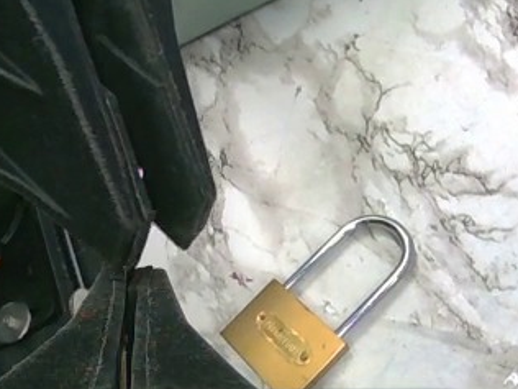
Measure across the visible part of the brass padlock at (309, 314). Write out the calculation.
True span ≈ 11.3 cm
Edges: (255, 369), (398, 225)
Span in the image = sqrt((398 - 255)^2 + (369 - 225)^2) = 203 px
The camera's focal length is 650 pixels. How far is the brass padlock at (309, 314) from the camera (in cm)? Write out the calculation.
Distance = focal length * true span / span in the image = 650 * 11.3 / 203 = 36.2 cm
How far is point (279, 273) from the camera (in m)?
0.382
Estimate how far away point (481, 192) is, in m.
0.353
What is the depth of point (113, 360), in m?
0.090
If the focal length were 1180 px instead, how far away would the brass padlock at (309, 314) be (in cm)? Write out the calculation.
Distance = focal length * true span / span in the image = 1180 * 11.3 / 203 = 65.7 cm
